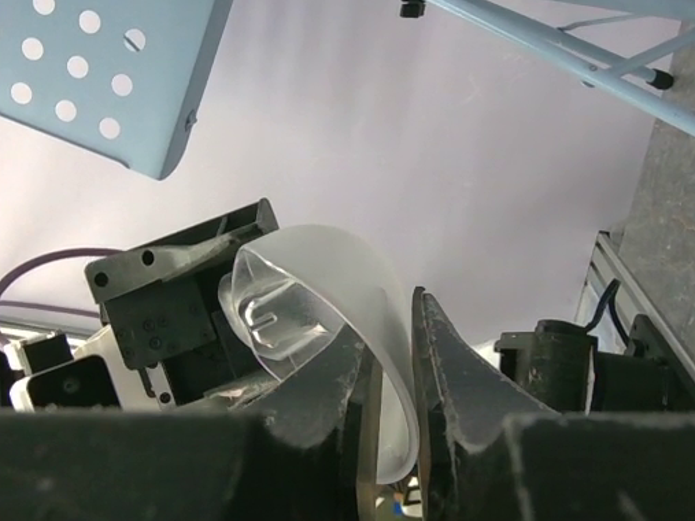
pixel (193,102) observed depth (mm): 580
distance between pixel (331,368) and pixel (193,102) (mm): 532
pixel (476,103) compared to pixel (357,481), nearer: pixel (357,481)
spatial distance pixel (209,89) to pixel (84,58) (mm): 236
